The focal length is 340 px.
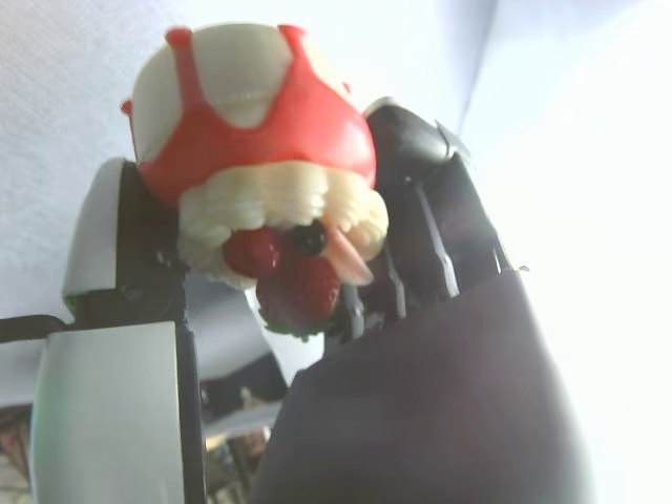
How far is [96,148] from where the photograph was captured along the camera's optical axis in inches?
6.91

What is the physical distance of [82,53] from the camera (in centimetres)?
13.6

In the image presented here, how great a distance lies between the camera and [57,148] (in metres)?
0.165

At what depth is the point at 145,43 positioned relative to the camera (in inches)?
5.71

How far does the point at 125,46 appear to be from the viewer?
14.2 centimetres

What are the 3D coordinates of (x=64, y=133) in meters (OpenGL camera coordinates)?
(-0.139, 0.063, -0.160)

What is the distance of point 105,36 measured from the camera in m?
0.135

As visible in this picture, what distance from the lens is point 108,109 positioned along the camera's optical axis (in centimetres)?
16.2

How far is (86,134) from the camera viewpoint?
6.56 inches

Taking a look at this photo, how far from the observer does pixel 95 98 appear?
0.504 ft

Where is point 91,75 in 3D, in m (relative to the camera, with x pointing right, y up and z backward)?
(-0.114, 0.083, -0.145)
